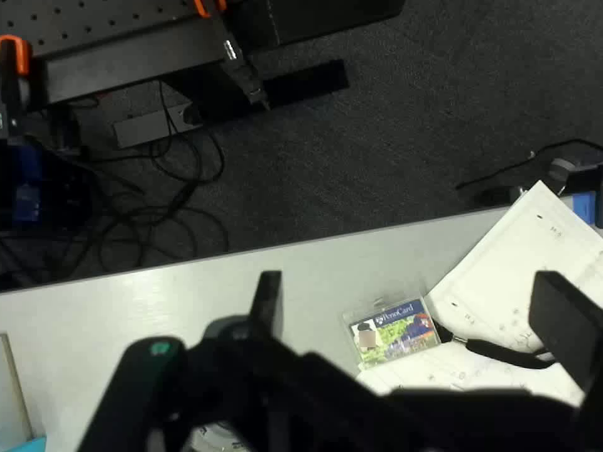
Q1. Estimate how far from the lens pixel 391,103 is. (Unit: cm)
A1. 119.3 centimeters

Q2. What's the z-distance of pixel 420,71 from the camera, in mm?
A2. 1181 millimeters

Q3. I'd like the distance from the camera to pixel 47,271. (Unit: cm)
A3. 135.1 centimeters

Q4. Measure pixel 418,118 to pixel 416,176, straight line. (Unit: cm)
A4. 15.0 centimeters

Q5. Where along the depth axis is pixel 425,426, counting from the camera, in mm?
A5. 77 millimeters

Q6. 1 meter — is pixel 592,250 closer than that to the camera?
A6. Yes

